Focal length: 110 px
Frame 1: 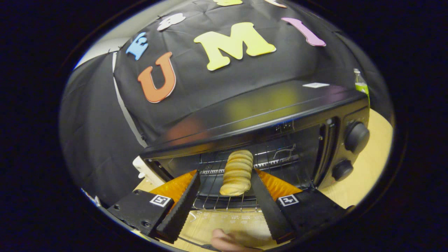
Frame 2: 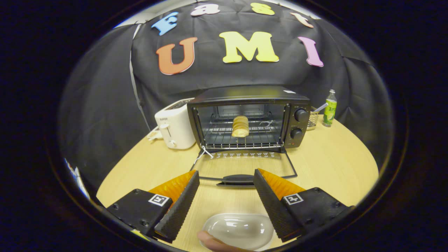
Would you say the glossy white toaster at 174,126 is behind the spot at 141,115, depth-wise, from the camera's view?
no
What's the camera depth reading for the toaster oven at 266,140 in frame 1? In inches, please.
3.2
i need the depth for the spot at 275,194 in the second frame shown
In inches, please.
3.2
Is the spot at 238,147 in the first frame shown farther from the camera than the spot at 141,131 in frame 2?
no
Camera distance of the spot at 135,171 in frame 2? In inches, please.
11.2
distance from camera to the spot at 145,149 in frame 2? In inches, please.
16.1
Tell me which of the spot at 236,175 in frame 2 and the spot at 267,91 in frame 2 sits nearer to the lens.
spot at 236,175 in frame 2
